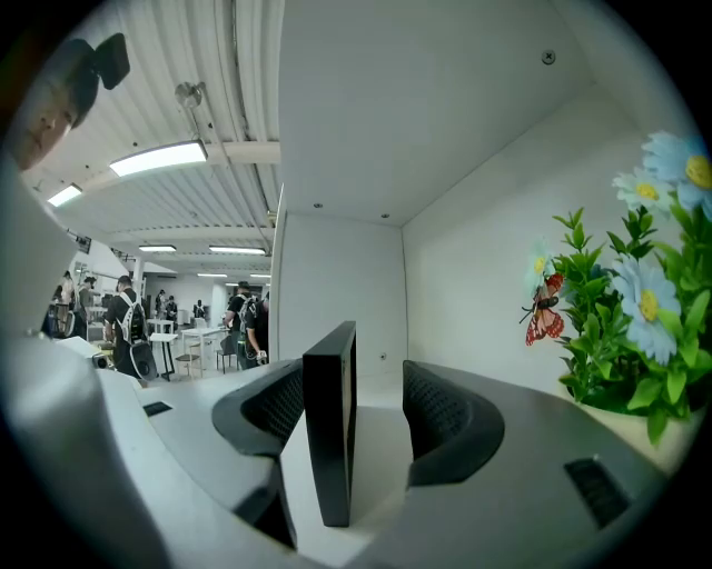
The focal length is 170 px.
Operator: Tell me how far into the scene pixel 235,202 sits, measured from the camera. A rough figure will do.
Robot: Approx. 205 centimeters.
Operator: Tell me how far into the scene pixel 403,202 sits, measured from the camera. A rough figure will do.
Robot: Approx. 27 centimeters.
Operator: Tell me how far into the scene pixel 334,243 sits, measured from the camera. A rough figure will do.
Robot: Approx. 31 centimeters.
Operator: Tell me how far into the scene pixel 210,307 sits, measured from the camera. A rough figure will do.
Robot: Approx. 315 centimeters.
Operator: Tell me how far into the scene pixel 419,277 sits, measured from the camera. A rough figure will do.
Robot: Approx. 29 centimeters.
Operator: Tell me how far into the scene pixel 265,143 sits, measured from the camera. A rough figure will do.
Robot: Approx. 116 centimeters.
